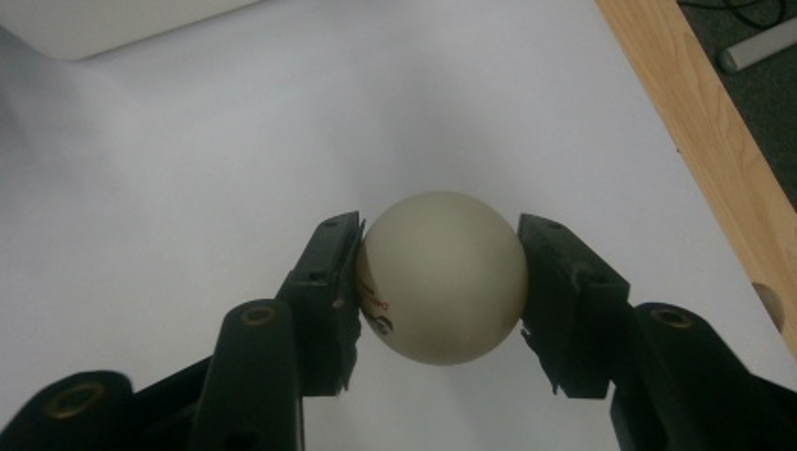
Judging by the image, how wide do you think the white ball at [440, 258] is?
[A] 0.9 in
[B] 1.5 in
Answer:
B
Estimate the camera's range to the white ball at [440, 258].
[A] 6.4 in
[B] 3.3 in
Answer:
B
